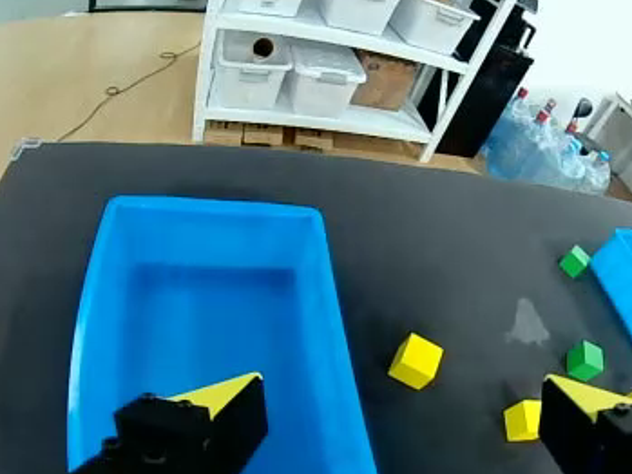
Taking depth into account, what's the distance between pixel x=96, y=109 and pixel x=296, y=462? I need it in m.
1.834 metres
how far is it pixel x=160, y=330 to pixel x=314, y=424
I need it in m.
0.136 metres
I'd like the distance from the camera to pixel x=96, y=109. I need it in m.
1.535 metres
